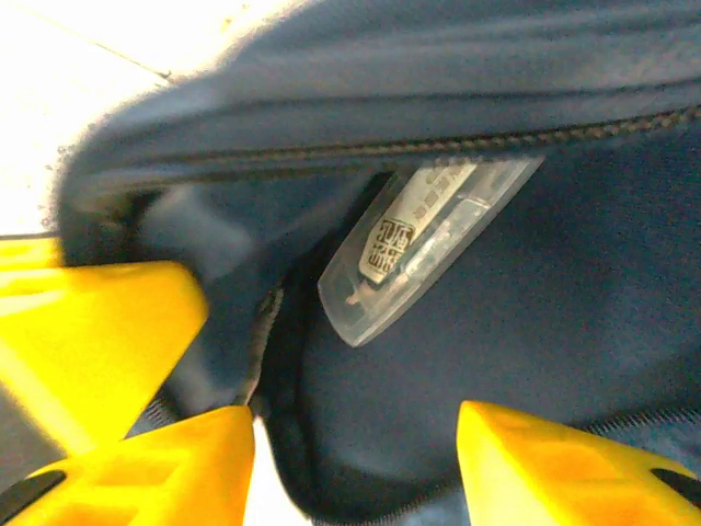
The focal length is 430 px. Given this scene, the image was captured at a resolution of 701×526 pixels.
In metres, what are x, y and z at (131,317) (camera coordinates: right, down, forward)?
(-0.043, 0.011, 0.084)

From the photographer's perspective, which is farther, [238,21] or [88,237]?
[238,21]

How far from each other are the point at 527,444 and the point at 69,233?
0.10 m

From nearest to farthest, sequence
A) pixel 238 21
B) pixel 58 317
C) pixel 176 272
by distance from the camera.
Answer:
1. pixel 58 317
2. pixel 176 272
3. pixel 238 21

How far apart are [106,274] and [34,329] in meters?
0.02

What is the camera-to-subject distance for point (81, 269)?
92 millimetres

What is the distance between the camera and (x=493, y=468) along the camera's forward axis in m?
0.07

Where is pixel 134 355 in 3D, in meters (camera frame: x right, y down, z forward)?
(-0.043, 0.018, 0.084)

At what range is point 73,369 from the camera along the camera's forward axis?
0.243ft

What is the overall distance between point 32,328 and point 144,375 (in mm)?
21

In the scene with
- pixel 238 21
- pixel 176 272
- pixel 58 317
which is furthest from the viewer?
pixel 238 21

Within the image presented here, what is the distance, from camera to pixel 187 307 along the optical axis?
95 millimetres

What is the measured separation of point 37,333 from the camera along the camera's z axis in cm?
7.5

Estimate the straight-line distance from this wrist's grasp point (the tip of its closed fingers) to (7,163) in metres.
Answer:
0.72

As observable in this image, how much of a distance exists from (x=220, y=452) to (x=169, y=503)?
0.02 m

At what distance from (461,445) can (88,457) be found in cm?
7.1

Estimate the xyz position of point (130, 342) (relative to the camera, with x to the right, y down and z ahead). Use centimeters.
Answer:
(-4.3, 1.5, 8.3)

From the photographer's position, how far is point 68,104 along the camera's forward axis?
65.3 centimetres

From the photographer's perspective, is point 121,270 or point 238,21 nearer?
point 121,270

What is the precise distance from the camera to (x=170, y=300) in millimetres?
92

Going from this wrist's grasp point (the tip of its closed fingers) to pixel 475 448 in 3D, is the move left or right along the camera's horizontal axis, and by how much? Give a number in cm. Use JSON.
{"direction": "right", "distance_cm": 2.3}

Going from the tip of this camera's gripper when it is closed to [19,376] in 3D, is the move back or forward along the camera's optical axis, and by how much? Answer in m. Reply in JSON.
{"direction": "back", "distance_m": 0.020}

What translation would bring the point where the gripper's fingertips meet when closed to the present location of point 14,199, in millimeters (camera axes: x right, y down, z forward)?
(-478, -125, 505)

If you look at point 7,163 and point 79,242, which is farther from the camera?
point 7,163

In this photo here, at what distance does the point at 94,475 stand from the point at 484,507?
0.217 ft

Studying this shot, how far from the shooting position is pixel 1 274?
0.09 m

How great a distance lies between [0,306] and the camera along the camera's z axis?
2.88 inches
